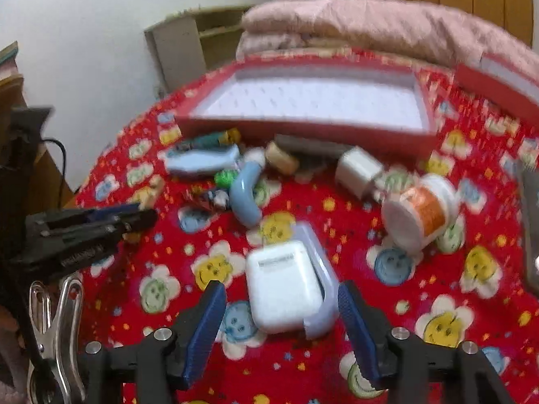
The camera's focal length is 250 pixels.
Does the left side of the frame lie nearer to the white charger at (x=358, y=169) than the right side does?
no
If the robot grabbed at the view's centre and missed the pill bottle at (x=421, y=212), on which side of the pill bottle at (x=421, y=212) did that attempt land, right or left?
left
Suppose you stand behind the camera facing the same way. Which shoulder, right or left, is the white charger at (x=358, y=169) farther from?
left
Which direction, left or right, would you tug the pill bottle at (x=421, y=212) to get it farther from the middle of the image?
right
